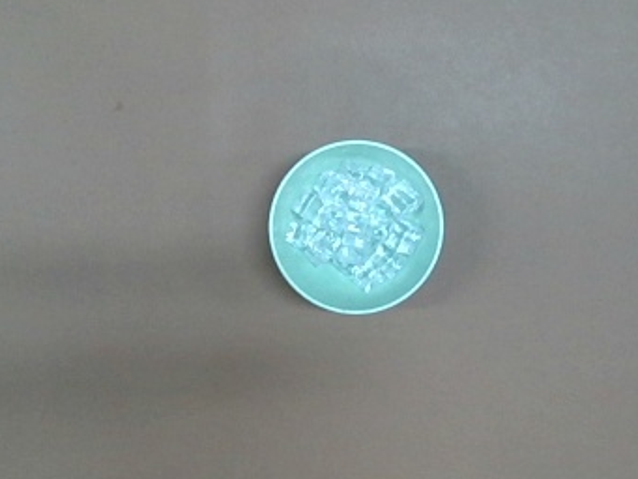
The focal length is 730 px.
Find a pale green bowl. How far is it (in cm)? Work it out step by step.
Pixel: (326, 287)
Edge pixels: (270, 227), (442, 227)
Size in the image = 442 - 270 = 172 px
Physical size ≈ 13.4 cm
Distance from the camera = focal length * physical size / size in the image = 730 * 13.4 / 172 = 56.9 cm
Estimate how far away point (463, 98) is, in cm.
59.2
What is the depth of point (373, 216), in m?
0.583
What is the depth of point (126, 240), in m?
0.609
